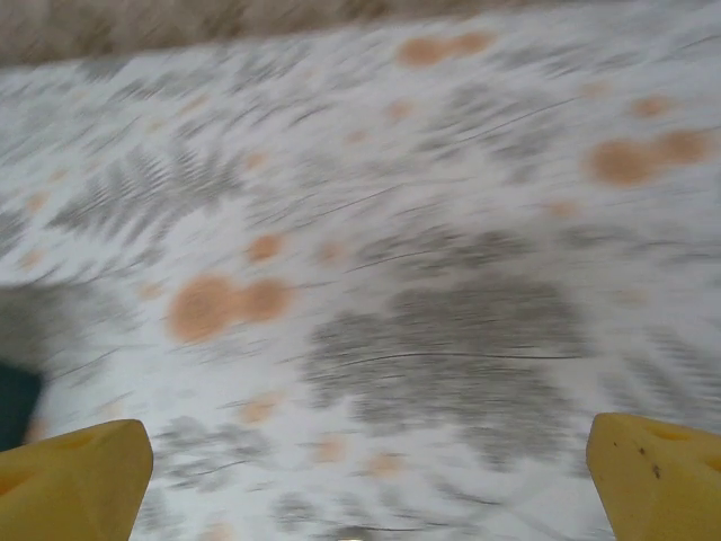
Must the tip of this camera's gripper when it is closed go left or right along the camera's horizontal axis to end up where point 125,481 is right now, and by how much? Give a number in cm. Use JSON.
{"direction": "left", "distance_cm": 4.8}

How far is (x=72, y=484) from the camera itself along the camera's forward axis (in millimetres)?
71

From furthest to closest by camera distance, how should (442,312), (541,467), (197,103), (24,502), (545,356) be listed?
(197,103) → (442,312) → (545,356) → (541,467) → (24,502)

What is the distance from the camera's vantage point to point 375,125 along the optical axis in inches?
12.97

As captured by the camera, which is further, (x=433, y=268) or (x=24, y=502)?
(x=433, y=268)

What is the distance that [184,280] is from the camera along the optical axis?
0.957 ft

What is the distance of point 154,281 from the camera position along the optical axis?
0.968 ft

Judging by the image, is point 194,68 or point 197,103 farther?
point 194,68

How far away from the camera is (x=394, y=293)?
263 mm

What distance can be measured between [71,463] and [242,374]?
18.6 cm

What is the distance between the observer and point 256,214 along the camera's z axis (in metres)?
0.308

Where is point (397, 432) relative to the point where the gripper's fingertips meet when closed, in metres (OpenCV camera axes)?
(0.016, 0.047, 0.132)

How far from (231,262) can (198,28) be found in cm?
27.5

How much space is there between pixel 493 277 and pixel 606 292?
0.061 m

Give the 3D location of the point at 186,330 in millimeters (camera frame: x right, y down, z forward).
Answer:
(-111, 38, 273)

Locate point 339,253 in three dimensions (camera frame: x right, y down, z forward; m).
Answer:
(-0.015, -0.011, 0.282)

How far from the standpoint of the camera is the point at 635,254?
0.819 feet

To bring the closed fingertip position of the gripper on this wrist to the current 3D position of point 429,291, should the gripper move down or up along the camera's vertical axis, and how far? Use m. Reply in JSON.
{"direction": "up", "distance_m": 0.023}

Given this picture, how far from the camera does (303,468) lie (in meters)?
0.224

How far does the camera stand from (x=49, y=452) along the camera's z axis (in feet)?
0.248

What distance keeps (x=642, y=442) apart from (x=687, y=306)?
0.197 metres

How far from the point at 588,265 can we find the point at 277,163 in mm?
221

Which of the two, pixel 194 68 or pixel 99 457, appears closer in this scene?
pixel 99 457

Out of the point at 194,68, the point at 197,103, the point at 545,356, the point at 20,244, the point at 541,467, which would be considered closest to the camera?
the point at 541,467

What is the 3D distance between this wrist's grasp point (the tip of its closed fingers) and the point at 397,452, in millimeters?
140

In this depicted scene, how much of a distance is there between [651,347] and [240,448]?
0.222 meters

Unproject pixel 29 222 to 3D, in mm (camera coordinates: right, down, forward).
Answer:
(-263, -37, 342)
